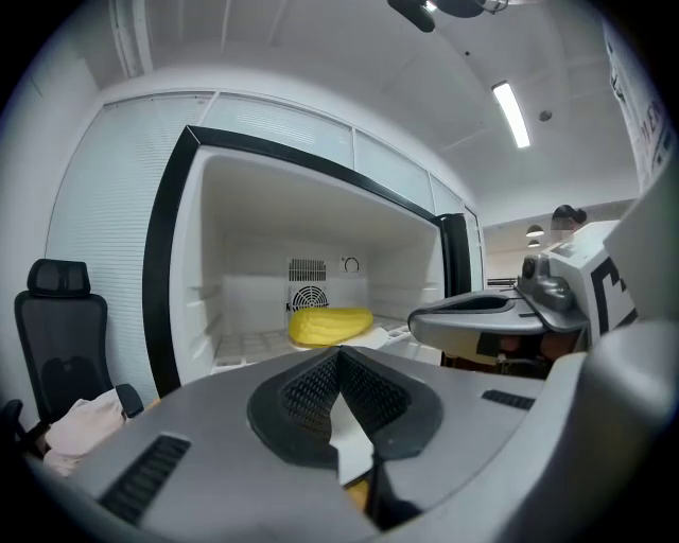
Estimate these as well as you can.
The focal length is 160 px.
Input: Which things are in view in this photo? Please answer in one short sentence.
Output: In view are an open white refrigerator compartment, a yellow object, a black office chair with a pale cloth on it, a ceiling light, a person and grey robotic grippers.
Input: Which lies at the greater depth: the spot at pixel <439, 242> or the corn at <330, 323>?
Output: spot at pixel <439, 242>
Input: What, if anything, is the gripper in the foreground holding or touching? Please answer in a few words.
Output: Nothing that can be clearly seen.
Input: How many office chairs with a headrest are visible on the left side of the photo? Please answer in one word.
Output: One
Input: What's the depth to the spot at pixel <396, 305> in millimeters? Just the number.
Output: 349
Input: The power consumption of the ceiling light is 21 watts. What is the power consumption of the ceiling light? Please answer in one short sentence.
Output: The ceiling light consumes 21 watts.
